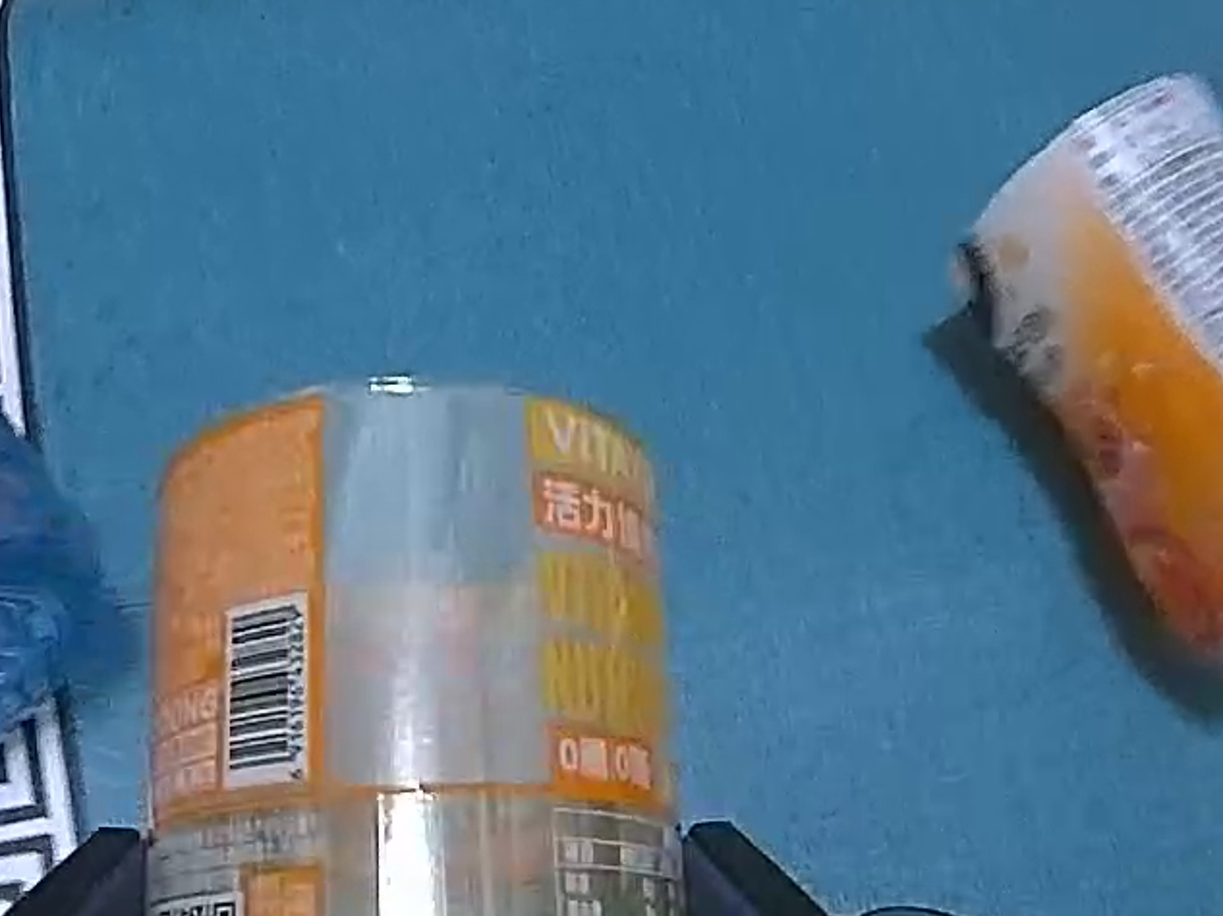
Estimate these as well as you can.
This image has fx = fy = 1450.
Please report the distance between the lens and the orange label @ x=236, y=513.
13.9 cm
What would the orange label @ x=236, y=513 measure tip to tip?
3.8 cm
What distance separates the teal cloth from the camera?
25.6 cm
